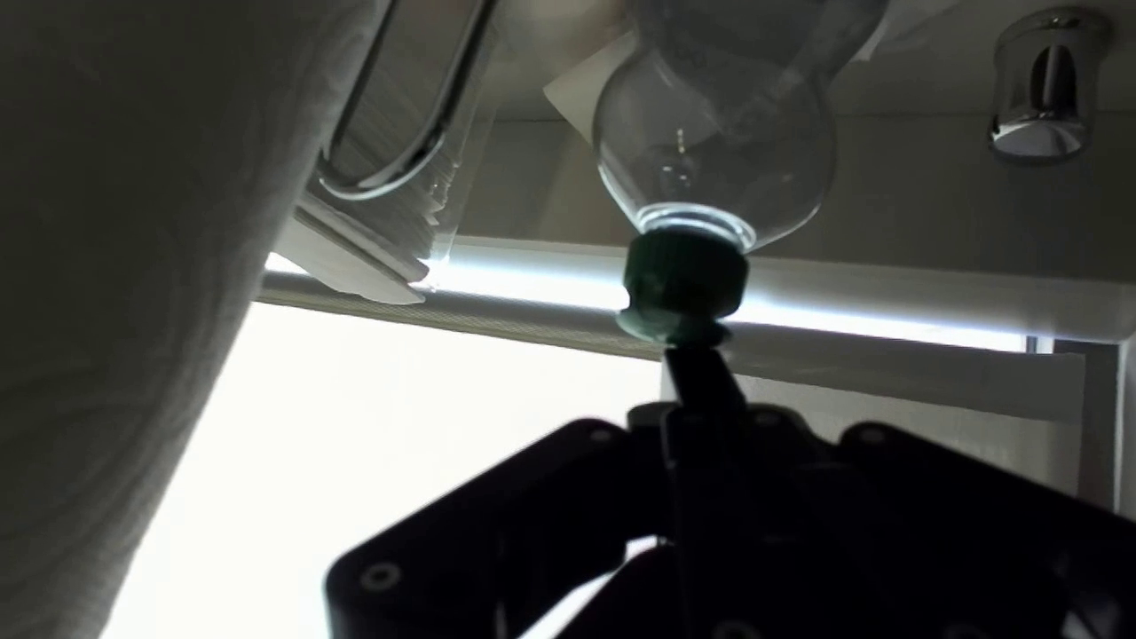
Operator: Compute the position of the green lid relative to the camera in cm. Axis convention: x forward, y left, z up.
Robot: [15.0, -2.6, 0.9]
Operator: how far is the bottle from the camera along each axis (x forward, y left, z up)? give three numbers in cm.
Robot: [15.2, -3.3, 4.2]
